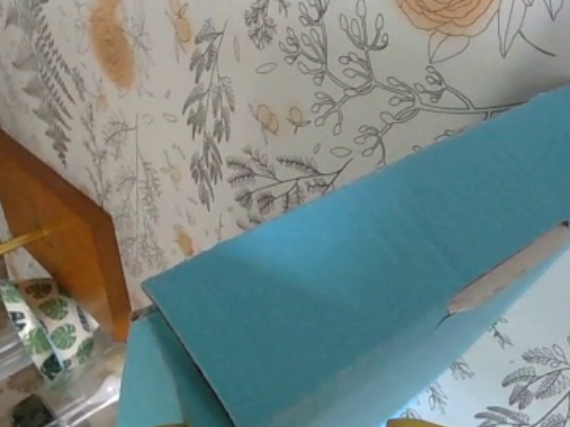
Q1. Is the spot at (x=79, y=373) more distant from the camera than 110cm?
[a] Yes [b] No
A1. [b]

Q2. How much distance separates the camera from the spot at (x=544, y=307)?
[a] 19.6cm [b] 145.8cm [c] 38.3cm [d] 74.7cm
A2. [a]

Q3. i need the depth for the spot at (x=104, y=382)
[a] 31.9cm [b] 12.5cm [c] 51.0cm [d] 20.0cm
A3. [c]

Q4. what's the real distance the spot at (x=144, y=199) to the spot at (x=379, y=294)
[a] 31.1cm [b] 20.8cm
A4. [a]

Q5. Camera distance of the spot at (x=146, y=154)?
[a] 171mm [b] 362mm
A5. [b]

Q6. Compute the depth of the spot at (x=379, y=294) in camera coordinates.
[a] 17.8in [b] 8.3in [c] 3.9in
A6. [c]

